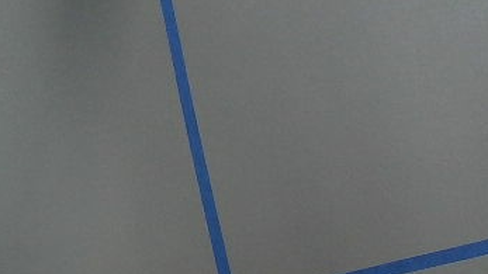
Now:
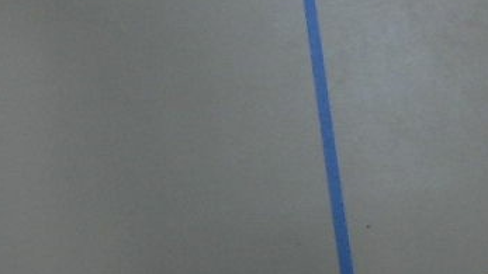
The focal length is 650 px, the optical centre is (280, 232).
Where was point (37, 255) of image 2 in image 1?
[407, 158]
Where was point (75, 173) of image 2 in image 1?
[432, 61]
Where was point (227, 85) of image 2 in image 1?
out of view
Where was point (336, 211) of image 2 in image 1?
out of view
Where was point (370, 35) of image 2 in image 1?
out of view
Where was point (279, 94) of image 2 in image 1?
out of view
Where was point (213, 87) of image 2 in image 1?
out of view
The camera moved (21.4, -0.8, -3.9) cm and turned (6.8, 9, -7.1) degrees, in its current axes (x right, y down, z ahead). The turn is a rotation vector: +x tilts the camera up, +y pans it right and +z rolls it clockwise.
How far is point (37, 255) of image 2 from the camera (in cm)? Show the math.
Same point in image 1: (407, 158)
Lens distortion: small
Corrected for the turn = (407, 158) rotated by (-6.8, -9, 7.1) degrees = (306, 246)
Disparity in x = 306 - 37 = 269 px
Pixels from centre = 306 - 280 = 26 px
Depth = (focal length * move right - pixels from centre * move ahead) / disparity = (650 * 21.4 - 26 * (-3.9)) / 269 = (13910 - (-101.4)) / 269 = 14011.4 / 269 = 52.1 cm
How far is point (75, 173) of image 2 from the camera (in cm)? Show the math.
Same point in image 1: (432, 61)
Lens distortion: small
Corrected for the turn = (432, 61) rotated by (-6.8, -9, 7.1) degrees = (340, 157)
Disparity in x = 340 - 75 = 265 px
Pixels from centre = 340 - 280 = 60 px
Depth = (focal length * move right - pixels from centre * move ahead) / disparity = (650 * 21.4 - 60 * (-3.9)) / 265 = (13910 - (-234)) / 265 = 14144 / 265 = 53.4 cm
